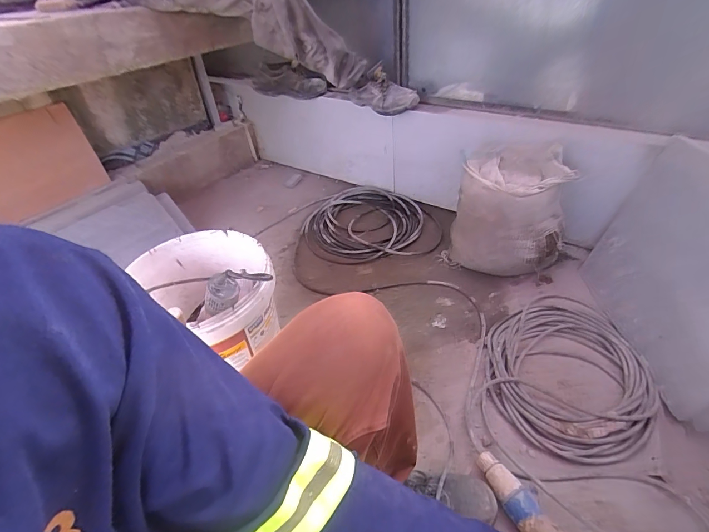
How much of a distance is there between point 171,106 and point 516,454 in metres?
1.713

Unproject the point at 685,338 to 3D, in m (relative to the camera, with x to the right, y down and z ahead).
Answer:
(0.668, 0.146, 0.751)

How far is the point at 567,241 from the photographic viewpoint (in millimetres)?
1189

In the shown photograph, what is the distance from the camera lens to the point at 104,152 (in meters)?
1.429

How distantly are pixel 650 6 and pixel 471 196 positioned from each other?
2.135ft

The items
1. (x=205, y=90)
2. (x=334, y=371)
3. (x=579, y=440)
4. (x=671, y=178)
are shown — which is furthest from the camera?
(x=205, y=90)

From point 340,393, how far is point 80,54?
1.058 m

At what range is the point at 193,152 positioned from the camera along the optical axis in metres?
1.652

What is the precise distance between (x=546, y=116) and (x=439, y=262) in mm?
538

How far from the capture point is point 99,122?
1378mm

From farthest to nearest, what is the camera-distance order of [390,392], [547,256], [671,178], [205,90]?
[205,90] > [547,256] > [671,178] > [390,392]

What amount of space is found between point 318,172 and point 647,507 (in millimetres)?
1528

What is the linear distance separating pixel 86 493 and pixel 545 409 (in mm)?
826

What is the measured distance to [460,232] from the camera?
1149 millimetres

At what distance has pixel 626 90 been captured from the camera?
1.040m

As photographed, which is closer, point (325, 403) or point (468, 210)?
point (325, 403)

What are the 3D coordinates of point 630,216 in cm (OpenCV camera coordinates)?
(72.0, -12.8, 97.1)

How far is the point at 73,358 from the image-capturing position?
181mm

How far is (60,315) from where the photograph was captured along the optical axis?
0.185m

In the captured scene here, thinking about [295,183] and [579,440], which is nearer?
[579,440]

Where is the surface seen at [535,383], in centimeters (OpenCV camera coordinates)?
(41.5, 27.0, 85.6)

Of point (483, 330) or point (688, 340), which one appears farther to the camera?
point (483, 330)

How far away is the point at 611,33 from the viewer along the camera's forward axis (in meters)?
1.039
